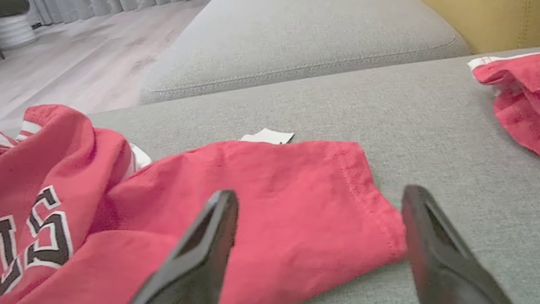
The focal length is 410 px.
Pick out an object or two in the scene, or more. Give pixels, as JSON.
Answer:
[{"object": "jersey", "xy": [248, 203]}]

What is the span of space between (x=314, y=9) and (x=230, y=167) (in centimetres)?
59.9

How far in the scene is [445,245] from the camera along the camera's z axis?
0.262 feet

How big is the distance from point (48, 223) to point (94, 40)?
2951 millimetres

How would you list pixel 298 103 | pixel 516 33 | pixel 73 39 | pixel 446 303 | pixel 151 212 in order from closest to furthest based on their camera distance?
pixel 446 303, pixel 151 212, pixel 298 103, pixel 516 33, pixel 73 39

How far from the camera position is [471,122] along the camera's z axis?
0.942 feet

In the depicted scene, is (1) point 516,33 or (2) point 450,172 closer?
(2) point 450,172

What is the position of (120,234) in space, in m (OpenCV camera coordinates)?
(-0.072, 0.041, 0.204)

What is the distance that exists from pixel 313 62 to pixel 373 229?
44.6 cm

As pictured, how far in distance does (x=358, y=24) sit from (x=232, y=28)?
235 millimetres

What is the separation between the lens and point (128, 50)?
2.425 meters

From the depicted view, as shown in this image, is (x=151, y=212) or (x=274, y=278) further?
(x=151, y=212)

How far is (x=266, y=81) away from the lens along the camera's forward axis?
62.6cm

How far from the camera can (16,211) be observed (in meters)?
0.234

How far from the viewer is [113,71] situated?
6.879ft

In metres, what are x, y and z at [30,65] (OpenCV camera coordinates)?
(-1.414, -0.513, 2.569)

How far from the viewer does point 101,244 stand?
0.198 metres

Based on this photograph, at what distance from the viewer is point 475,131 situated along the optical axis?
0.276 metres
